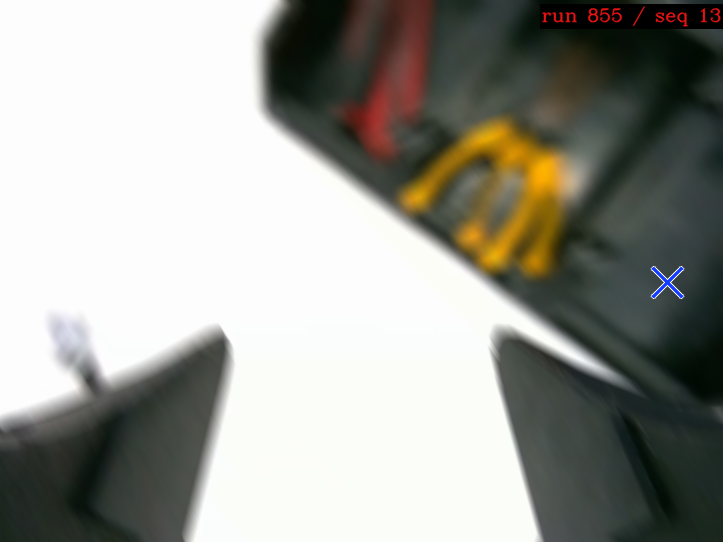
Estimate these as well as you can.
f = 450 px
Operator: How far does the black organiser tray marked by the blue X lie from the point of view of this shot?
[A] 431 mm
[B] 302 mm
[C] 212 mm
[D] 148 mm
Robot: B
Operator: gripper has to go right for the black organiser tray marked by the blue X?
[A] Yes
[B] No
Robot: A
